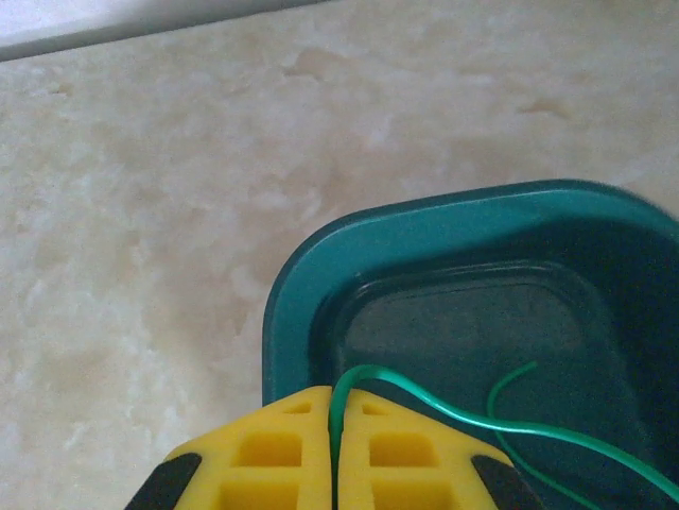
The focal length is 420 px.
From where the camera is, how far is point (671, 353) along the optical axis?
15.9 cm

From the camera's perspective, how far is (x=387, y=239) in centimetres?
18.7

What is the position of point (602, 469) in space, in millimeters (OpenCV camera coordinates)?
(116, 91, 178)

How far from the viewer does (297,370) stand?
0.183 meters

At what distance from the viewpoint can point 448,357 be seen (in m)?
0.206

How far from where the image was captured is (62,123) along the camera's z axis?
332mm

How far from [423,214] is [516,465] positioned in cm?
12.1

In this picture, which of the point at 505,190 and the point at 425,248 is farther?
the point at 425,248

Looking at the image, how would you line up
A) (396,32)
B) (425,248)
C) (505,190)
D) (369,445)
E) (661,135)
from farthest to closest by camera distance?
(396,32), (661,135), (425,248), (505,190), (369,445)

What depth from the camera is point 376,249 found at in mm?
193

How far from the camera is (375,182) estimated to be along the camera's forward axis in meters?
0.251

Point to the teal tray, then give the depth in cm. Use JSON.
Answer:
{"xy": [286, 308], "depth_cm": 17.5}

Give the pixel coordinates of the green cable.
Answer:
(366,370)

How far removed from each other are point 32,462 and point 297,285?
0.683 ft

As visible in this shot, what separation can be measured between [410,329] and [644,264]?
0.340 ft

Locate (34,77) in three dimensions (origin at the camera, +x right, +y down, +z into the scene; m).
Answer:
(-0.259, -0.158, 0.359)

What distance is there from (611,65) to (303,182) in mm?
193

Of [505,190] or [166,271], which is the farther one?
[166,271]

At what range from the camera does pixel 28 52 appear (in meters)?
0.380
